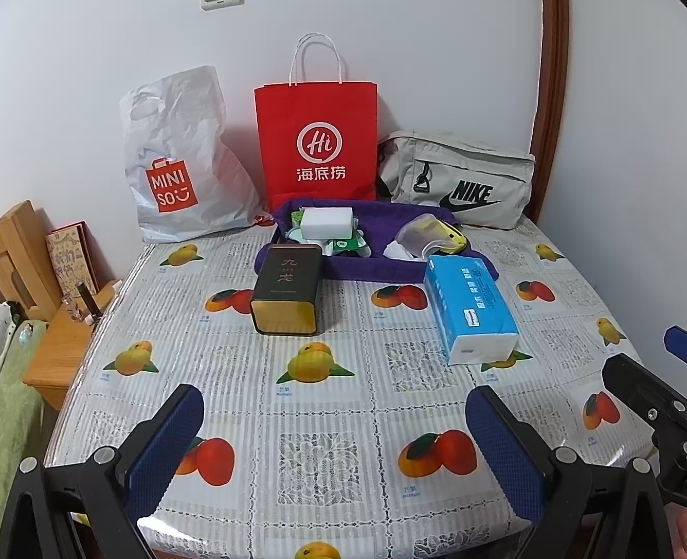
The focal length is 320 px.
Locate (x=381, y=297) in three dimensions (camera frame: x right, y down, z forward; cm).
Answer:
(5.6, 2.7, 46.2)

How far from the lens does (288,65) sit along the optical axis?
1.830ft

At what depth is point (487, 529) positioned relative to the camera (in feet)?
0.678

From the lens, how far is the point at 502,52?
57.0cm

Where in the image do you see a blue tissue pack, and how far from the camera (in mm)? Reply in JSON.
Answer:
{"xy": [470, 308], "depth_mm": 361}

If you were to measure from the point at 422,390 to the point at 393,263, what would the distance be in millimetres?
203

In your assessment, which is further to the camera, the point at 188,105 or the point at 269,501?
the point at 188,105

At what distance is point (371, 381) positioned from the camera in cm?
34.6

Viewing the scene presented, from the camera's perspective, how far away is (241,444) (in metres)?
0.279

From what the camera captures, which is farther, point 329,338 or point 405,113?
point 405,113

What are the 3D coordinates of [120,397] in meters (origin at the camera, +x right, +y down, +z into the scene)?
(-0.279, 0.143, 0.301)

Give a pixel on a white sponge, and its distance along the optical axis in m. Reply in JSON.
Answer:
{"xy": [327, 222], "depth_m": 0.496}

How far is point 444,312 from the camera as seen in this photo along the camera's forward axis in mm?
382

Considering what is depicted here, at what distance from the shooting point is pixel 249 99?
58.9cm

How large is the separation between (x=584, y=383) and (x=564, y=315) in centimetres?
14.1

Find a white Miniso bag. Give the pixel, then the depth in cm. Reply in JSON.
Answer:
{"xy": [181, 160], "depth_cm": 45.7}

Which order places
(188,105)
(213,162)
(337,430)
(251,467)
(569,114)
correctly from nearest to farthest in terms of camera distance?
(251,467)
(337,430)
(188,105)
(213,162)
(569,114)

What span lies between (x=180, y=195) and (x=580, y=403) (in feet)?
2.303

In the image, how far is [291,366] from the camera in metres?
0.363

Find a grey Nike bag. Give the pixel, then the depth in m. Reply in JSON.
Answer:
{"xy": [460, 178], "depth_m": 0.593}

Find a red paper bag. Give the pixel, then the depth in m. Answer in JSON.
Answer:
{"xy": [317, 141], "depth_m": 0.566}

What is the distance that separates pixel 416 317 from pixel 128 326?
432mm

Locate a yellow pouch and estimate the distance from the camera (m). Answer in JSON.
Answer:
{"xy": [435, 236], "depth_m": 0.519}
